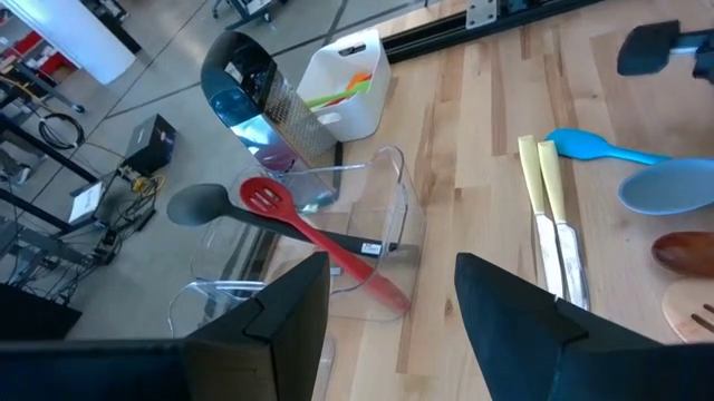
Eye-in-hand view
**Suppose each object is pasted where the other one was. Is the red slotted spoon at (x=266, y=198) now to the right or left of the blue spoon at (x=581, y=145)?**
Right.

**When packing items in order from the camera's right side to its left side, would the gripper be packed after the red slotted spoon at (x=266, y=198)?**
No.

